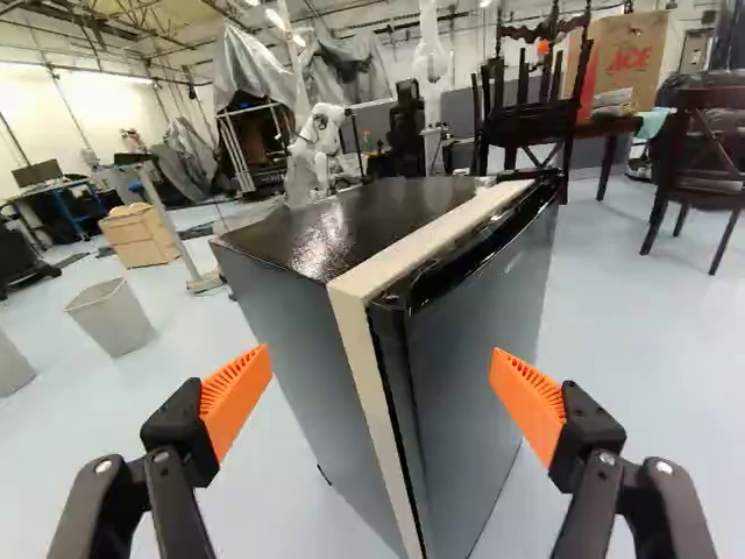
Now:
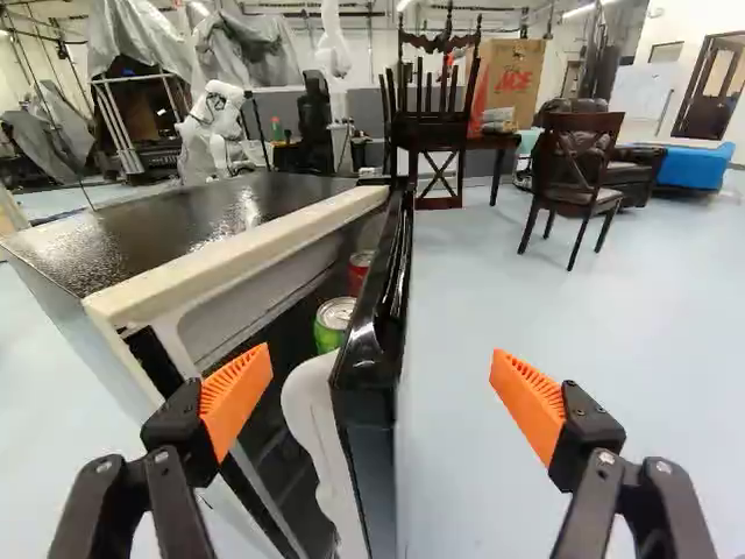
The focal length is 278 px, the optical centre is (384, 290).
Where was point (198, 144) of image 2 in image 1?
[301, 162]
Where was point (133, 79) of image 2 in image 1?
[247, 111]
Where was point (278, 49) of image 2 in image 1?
[369, 66]
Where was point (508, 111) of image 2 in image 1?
[625, 92]
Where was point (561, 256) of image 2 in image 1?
[699, 258]
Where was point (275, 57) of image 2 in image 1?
[365, 74]
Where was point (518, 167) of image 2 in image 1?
[631, 154]
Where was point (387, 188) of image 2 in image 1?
[532, 181]
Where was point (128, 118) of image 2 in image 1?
[242, 144]
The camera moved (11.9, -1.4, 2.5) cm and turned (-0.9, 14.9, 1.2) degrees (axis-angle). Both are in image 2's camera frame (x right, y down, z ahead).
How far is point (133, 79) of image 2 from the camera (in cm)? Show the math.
Match in image 1: (247, 111)
Lens distortion: too large to triangulate
Estimated depth ≈ 360.7 cm
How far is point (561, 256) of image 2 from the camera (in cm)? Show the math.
Match in image 1: (699, 258)
Lens distortion: too large to triangulate
Estimated depth ≈ 202.6 cm
